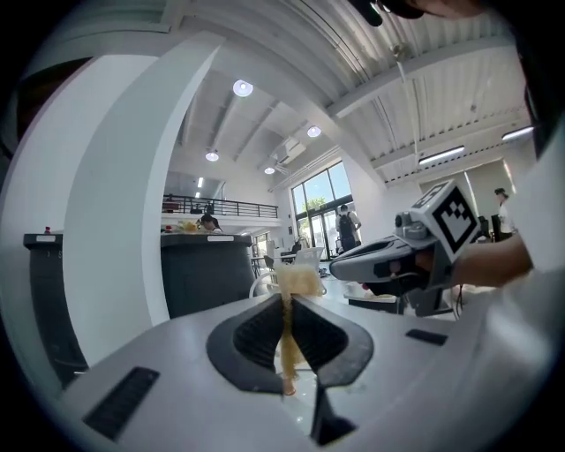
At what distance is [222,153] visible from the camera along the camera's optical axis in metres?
5.63

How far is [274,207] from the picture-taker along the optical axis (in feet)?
25.63

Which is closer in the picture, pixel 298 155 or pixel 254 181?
pixel 298 155

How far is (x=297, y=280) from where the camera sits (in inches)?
4.26

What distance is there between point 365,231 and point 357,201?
3.941 ft

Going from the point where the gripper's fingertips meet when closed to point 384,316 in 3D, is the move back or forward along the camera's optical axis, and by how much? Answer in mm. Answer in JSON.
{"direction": "back", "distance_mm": 59}

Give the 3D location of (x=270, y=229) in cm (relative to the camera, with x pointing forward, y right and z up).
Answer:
(787.7, -83.8, -25.9)

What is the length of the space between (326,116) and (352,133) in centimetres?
95.9

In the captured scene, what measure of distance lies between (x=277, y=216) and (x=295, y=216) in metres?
1.16

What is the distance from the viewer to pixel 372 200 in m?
4.29

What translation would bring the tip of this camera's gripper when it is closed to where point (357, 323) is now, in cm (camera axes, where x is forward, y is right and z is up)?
(-5.7, 2.9, 0.3)

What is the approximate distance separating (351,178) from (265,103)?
4.25 meters

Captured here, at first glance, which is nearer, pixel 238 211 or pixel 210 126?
pixel 210 126

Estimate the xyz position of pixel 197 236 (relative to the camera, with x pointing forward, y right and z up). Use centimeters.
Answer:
(49.3, -36.4, -4.8)

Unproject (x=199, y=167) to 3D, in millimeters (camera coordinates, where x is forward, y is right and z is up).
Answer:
(5078, -3844, 2593)

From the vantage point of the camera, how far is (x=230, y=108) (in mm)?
3412

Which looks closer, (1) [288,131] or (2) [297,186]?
(1) [288,131]

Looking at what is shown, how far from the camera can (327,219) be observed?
6221 millimetres

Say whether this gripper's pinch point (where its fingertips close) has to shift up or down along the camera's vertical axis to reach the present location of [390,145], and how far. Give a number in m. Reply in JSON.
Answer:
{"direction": "up", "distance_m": 1.762}

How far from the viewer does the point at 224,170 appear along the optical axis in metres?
5.85

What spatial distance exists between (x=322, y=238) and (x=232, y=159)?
601.7cm

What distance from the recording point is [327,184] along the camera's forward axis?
6.07 m

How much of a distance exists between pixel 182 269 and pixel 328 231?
619.7 cm

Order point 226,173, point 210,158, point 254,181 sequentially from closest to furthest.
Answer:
point 210,158, point 226,173, point 254,181

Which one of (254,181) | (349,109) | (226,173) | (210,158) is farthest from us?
(254,181)

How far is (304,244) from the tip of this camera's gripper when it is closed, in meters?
6.83

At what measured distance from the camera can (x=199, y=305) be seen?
18.29 inches
